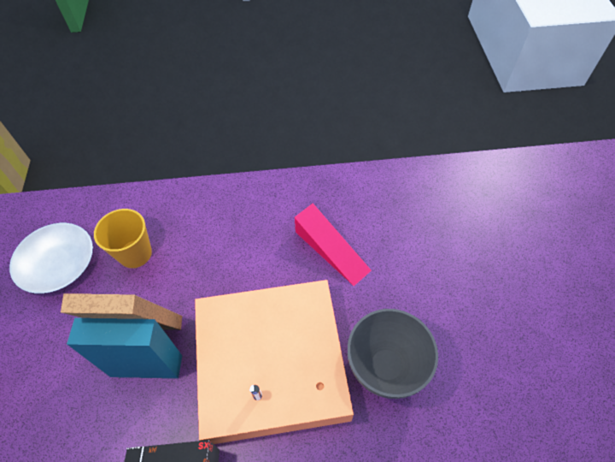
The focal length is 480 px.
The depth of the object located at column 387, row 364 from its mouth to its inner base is 63 mm.
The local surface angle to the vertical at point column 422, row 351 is 29°.
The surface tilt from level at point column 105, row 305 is 15°.
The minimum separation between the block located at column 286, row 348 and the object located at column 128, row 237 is 126 mm.
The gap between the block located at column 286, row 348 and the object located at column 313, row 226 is 39 mm.
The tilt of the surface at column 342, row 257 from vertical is 72°.
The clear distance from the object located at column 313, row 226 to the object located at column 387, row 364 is 88 mm.
